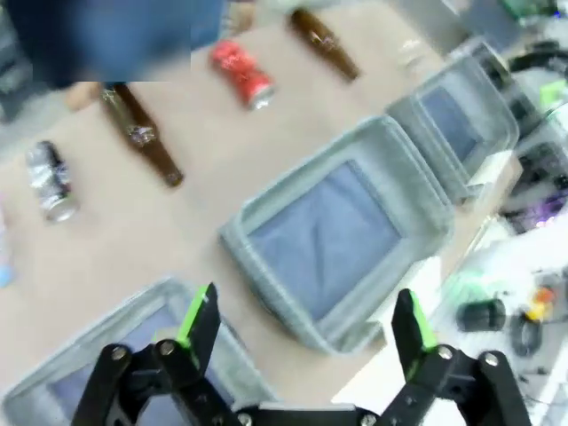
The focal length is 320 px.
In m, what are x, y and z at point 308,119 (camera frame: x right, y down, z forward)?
(0.029, -0.180, 0.503)

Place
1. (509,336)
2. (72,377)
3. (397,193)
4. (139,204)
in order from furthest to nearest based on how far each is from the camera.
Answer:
(509,336) → (397,193) → (139,204) → (72,377)

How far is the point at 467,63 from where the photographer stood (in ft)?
1.847

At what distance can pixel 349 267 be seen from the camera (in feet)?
1.405

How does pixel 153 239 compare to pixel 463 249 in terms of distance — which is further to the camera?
pixel 463 249

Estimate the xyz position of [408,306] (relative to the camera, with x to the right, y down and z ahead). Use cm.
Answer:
(4.8, 3.2, 12.3)

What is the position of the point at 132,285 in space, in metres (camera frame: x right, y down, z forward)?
(-0.176, 0.062, 0.325)

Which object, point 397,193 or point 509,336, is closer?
point 397,193

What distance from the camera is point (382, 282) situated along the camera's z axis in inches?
16.71

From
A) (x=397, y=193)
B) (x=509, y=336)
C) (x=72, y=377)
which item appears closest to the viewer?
(x=72, y=377)

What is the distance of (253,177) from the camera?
1.426 ft

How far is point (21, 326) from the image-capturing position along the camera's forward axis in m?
0.254

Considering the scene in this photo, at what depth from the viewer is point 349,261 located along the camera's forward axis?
0.432 metres

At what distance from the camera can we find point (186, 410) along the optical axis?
73 mm

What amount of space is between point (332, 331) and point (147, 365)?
0.315 meters

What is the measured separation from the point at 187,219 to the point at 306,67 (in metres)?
0.360

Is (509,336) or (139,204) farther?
(509,336)

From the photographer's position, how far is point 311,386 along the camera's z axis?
35.5 centimetres

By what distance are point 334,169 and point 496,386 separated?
43.0 centimetres

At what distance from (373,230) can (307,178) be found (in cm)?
12.5

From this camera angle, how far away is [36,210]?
308 millimetres

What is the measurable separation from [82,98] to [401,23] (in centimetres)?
75.0

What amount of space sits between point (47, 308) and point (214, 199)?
248 mm
